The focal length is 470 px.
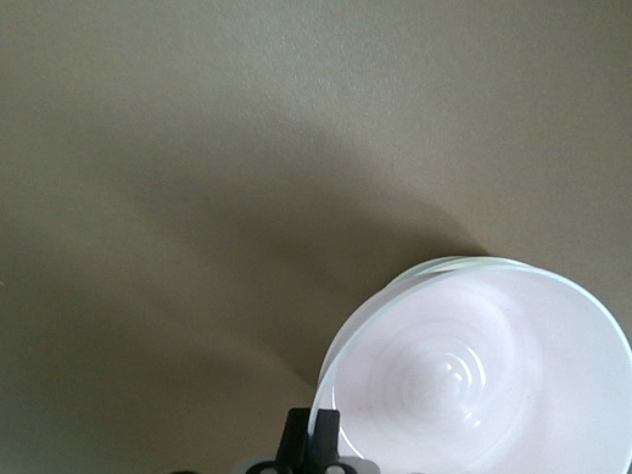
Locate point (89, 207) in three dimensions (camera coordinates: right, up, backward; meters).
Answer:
(-0.112, 0.014, -0.241)

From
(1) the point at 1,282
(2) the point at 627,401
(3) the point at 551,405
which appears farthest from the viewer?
(1) the point at 1,282

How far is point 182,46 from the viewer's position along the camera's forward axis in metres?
0.225

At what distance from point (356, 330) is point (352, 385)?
0.119ft

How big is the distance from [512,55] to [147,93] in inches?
6.85

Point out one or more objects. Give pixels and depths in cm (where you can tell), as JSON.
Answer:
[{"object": "pink bowl", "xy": [484, 411], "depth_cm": 20.3}, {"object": "white bowl", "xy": [437, 265]}]

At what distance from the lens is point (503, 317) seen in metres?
0.195

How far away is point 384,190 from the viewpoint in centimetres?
23.8

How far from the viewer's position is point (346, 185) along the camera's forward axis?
23.7 centimetres

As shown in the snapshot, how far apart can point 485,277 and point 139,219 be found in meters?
0.168

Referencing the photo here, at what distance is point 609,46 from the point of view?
222 millimetres

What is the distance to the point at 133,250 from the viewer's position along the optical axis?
24.5 cm

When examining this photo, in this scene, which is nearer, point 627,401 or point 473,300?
point 627,401

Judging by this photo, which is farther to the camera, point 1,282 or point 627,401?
point 1,282

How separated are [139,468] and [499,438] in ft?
0.664

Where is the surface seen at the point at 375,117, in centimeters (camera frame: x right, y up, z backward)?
(2.9, 5.8, -23.0)

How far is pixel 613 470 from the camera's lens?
0.160 metres

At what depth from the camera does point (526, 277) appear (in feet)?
0.579
